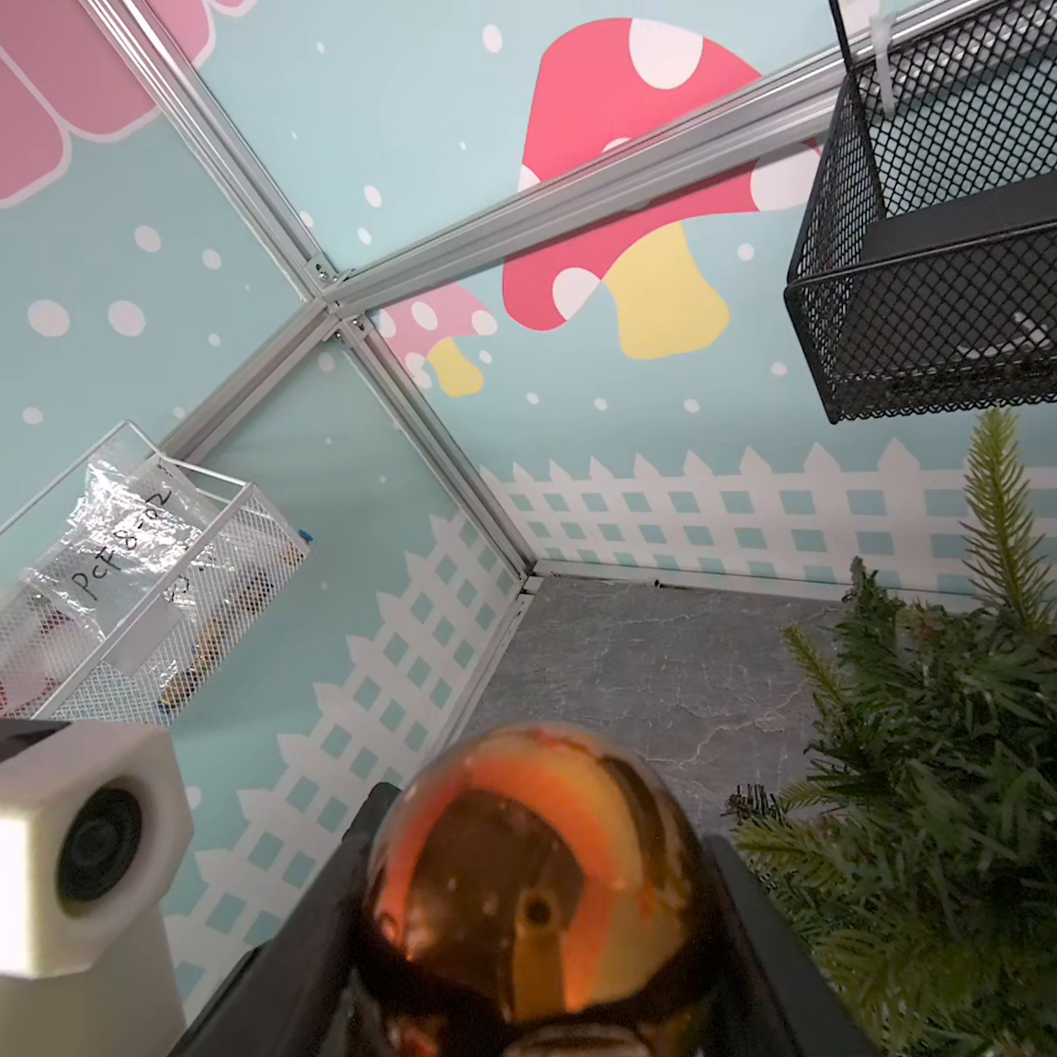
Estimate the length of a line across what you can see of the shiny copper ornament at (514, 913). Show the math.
True size ≈ 4.3 cm
Opposite edges: (364, 913), (717, 913)
Size in pixels = 717 - 364 = 353 px
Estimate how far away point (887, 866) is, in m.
0.148
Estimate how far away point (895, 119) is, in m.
0.322
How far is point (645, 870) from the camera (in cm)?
7.3
